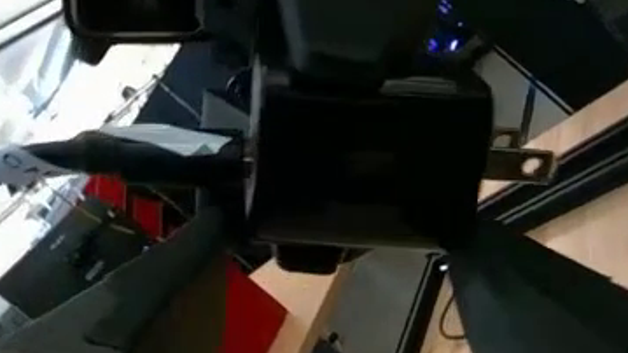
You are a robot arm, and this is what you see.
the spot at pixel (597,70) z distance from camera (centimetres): 240.3
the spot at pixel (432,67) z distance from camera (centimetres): 10.0
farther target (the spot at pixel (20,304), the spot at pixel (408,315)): spot at pixel (20,304)
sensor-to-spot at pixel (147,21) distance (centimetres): 17.7
